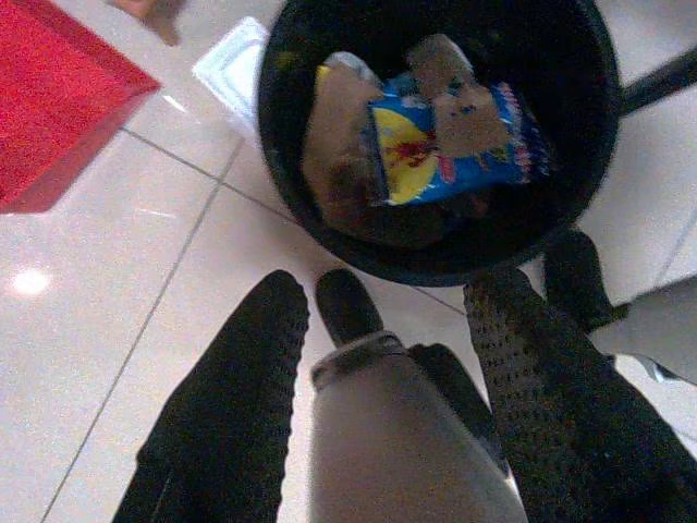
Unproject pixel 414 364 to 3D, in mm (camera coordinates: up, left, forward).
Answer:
(-57, -35, 246)

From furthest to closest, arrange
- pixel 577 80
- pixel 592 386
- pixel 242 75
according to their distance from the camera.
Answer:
1. pixel 242 75
2. pixel 577 80
3. pixel 592 386

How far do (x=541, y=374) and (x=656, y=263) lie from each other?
23.70 inches

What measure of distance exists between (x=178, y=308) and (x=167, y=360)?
0.066 m

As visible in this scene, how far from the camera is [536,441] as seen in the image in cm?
7.0

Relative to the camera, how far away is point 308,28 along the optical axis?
355 mm

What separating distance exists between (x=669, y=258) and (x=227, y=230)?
22.07 inches

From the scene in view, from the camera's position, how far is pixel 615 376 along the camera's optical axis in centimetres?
6.6

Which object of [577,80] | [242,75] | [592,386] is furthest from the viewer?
[242,75]

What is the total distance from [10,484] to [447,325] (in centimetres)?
58.5

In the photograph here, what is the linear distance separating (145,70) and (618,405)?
58.0cm

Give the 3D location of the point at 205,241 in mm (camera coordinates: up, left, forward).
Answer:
(28, 184, 547)

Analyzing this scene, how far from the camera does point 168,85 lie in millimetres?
511

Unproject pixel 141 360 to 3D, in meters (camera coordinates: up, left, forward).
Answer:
(-0.121, 0.266, 0.548)

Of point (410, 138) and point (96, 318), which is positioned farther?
point (96, 318)

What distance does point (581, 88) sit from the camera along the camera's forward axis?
0.349m

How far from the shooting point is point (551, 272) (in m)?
0.567

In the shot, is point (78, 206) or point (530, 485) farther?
point (78, 206)

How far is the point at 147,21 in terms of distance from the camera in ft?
1.620

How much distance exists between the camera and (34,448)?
0.547 m

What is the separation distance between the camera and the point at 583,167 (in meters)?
0.352

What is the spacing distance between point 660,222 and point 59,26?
0.754m

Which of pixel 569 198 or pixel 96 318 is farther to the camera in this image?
pixel 96 318
